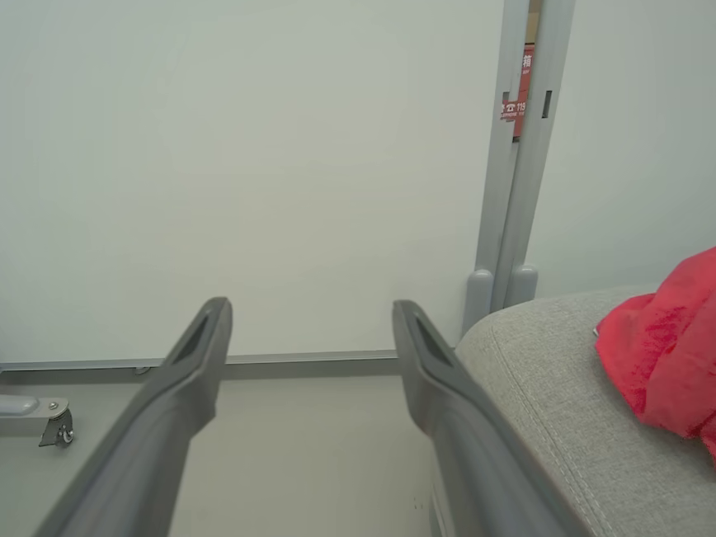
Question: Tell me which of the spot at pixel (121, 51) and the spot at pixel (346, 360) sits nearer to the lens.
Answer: The spot at pixel (121, 51)

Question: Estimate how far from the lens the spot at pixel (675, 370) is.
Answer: 24.5 centimeters

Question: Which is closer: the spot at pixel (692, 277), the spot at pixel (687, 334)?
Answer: The spot at pixel (687, 334)

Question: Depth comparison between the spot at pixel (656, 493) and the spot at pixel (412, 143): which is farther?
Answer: The spot at pixel (412, 143)

